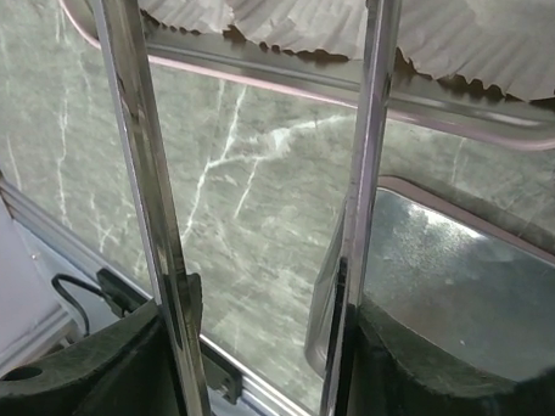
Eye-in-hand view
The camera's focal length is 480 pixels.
(1) Tell me the distance from the viewpoint to the point at column 435, row 37. In centimeters, please. Digits only.
Solution: 13.6
(2) Where along the depth axis is the point at column 20, row 248, counting from the camera? In centimeters, please. Digits only.
Solution: 66.6
(3) What's the depth to the point at column 325, row 20? In centimeters, please. Digits only.
Solution: 16.0
(4) what is distance of the point at column 164, row 94 to the camera
In centimeters, please. Digits only.
Solution: 27.1
(5) Which lies at the greater depth: the point at column 290, row 415 or the point at column 324, row 337?
Solution: point at column 290, row 415
